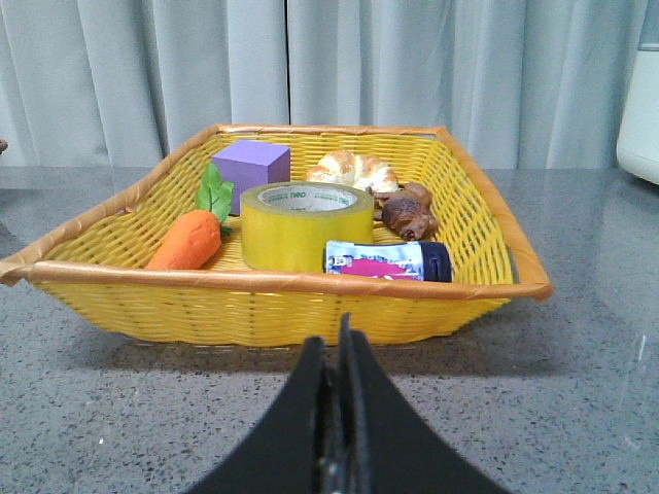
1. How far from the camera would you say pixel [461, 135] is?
Estimated at 0.751 metres.
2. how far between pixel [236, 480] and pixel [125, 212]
The distance is about 0.372 metres.
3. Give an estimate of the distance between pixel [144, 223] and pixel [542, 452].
Close to 0.324 metres.
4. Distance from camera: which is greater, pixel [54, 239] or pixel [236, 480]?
Pixel [54, 239] is more distant.
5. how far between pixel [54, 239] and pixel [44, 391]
My estimate is 0.089 metres.
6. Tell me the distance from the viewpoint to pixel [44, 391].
0.278 metres from the camera.
